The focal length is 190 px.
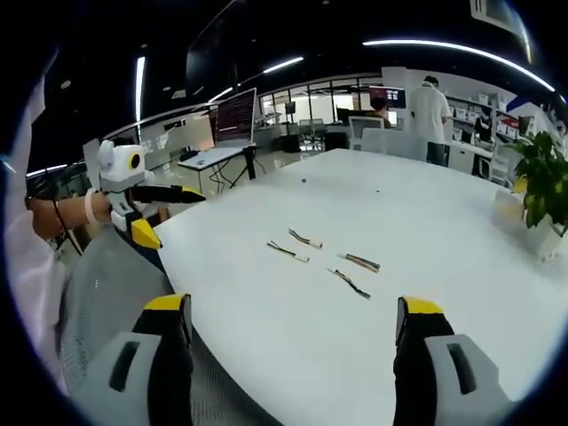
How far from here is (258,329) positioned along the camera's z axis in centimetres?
22.2

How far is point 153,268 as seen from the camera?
1.011 feet

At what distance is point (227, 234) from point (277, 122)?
18.580ft

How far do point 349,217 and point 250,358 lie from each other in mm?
368

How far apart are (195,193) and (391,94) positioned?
3.488 m

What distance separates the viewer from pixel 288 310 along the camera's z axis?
0.812 ft

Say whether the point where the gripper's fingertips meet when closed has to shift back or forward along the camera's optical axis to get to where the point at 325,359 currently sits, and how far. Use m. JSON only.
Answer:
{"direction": "forward", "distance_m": 0.046}

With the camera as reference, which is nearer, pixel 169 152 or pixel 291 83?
pixel 169 152

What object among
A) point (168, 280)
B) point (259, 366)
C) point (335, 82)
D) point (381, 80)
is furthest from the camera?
point (335, 82)

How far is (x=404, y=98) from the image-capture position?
7.805ft

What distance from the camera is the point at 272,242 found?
39.3 cm

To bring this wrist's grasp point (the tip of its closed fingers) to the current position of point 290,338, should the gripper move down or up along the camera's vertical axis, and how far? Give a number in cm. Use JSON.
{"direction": "down", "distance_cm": 10.3}

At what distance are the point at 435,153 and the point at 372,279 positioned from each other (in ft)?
7.871

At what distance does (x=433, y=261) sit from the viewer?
270 millimetres

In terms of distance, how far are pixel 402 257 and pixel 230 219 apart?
1.432 ft

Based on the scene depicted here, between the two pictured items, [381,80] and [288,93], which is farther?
[288,93]

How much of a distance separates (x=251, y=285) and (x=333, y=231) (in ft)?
0.689

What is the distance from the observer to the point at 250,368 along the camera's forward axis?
0.170 metres

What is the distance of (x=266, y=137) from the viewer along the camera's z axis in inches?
199.87

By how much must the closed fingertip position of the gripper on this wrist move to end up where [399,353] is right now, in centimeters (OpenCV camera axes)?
(4.0, 0.9, -6.9)

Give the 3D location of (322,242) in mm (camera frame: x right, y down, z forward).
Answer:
(67, 53, 373)

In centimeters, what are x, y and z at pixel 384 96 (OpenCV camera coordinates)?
(155.9, -197.2, 231.3)

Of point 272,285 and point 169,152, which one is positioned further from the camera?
point 169,152

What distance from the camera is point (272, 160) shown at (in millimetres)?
4354

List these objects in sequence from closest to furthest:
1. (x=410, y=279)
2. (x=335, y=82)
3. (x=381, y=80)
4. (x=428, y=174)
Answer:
(x=410, y=279), (x=428, y=174), (x=381, y=80), (x=335, y=82)

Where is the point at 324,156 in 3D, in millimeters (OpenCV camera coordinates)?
(202, -347, 1035)

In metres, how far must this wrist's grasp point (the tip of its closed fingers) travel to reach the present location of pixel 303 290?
0.161
